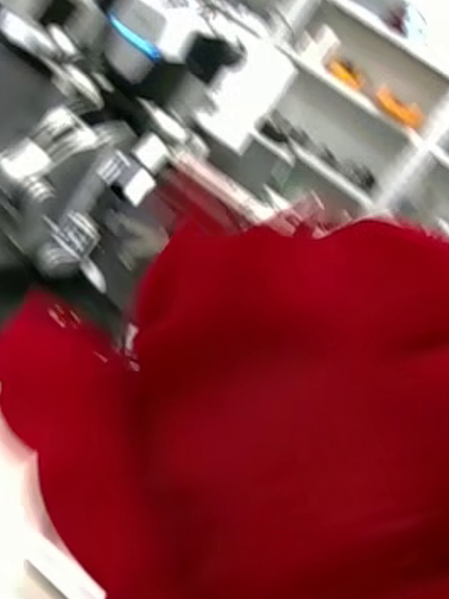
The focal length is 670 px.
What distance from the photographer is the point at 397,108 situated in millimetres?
5153

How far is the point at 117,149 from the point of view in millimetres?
2116

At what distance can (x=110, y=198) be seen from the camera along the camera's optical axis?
1.980m

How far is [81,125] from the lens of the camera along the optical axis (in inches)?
81.33

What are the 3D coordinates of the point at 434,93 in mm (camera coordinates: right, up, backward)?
(1570, 1554, -5129)

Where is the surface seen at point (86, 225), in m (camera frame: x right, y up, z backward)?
(-0.396, 0.214, -1.877)

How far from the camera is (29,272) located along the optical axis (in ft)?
7.768

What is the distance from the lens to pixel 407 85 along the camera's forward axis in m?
5.174

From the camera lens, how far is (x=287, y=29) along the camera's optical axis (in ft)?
17.652

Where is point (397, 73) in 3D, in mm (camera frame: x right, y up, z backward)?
(1314, 1735, -5186)

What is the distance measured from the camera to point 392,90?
5210 mm

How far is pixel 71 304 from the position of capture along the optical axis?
2.388 m
